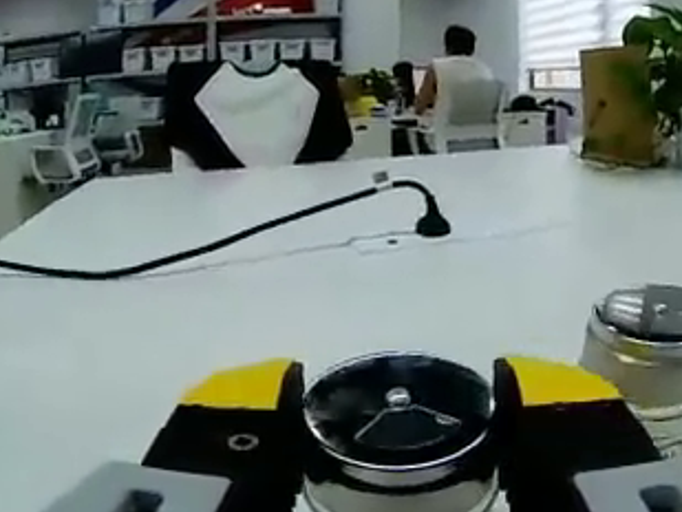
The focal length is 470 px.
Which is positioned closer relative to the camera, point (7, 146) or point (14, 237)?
point (14, 237)

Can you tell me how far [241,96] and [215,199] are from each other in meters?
0.478

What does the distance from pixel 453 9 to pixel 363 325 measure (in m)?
5.536

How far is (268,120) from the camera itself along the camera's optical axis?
1.085 meters

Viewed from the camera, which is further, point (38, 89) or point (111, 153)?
point (38, 89)

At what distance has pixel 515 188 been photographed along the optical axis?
68.7cm

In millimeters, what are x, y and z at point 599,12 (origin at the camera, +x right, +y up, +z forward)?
(1879, 1726, 2658)

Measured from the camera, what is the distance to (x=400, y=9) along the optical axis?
190.47 inches

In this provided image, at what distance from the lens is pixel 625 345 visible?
0.109 metres

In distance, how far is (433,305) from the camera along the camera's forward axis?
332mm

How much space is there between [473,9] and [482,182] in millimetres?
4621

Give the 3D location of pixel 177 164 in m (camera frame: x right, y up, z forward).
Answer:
(-0.369, 0.189, 0.981)

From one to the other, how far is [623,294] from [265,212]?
52.5 cm

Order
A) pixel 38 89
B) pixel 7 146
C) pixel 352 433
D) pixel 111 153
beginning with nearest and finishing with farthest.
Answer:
1. pixel 352 433
2. pixel 7 146
3. pixel 111 153
4. pixel 38 89

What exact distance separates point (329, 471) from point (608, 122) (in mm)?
948

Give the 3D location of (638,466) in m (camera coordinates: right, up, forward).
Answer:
(0.044, -0.037, 0.057)

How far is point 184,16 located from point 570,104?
13.353 feet

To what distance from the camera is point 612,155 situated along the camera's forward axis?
820 mm

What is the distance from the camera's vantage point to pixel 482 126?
2699 mm

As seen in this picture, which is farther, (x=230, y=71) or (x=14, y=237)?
(x=230, y=71)

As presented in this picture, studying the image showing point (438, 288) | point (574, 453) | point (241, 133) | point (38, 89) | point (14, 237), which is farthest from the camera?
point (38, 89)

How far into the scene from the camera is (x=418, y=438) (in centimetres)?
8.6

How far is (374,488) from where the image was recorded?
0.083 metres
